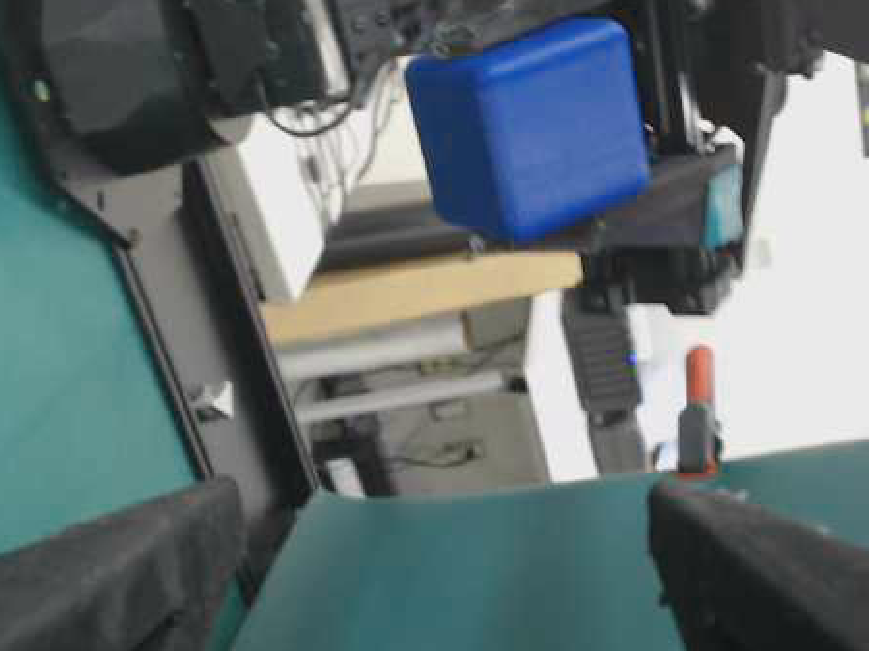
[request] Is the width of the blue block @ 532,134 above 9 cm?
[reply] No.
